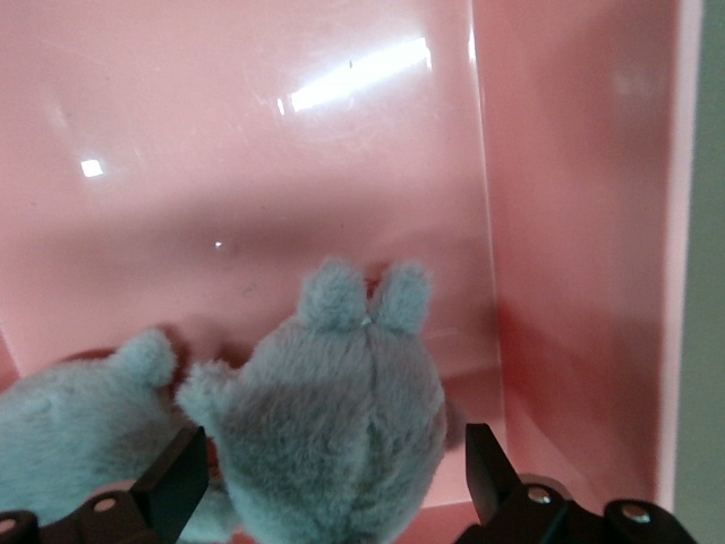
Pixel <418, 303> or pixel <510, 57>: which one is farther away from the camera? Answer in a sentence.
That's pixel <418, 303>.

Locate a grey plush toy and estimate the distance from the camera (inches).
<329, 407>, 5 inches

